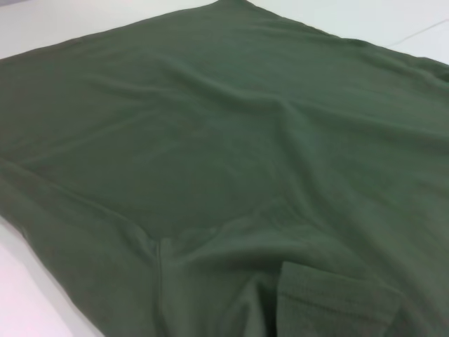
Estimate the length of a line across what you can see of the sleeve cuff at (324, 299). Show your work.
Real span ~ 7.1 cm
Edges: (276, 299), (400, 299)
Span in the image = 400 - 276 = 124 px
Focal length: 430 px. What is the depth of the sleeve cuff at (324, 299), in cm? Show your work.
Depth = focal length * real span / span in the image = 430 * 7.1 / 124 = 24.6 cm
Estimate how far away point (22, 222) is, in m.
0.32
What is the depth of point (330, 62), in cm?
51.4
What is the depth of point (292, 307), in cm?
24.6
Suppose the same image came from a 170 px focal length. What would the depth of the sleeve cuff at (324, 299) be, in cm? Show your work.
Depth = focal length * real span / span in the image = 170 * 7.1 / 124 = 9.7 cm
